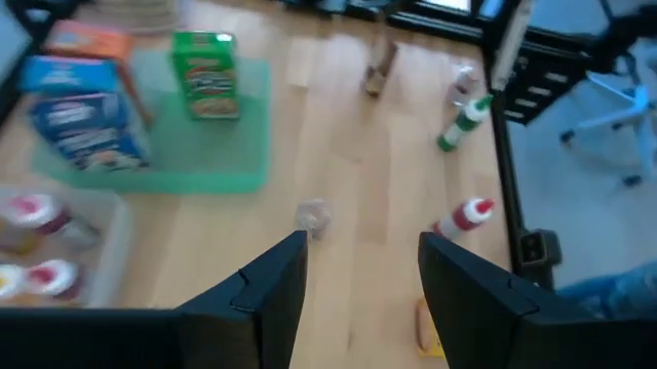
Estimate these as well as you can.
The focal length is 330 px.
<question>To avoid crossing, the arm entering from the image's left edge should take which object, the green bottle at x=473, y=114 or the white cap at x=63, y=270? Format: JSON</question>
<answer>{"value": "the white cap"}</answer>
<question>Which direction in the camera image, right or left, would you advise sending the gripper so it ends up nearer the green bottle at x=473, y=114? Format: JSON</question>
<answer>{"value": "right"}</answer>
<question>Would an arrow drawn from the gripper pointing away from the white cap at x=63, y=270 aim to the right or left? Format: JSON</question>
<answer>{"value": "right"}</answer>
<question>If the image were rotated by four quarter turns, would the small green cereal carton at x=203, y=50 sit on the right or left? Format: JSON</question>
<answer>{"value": "left"}</answer>
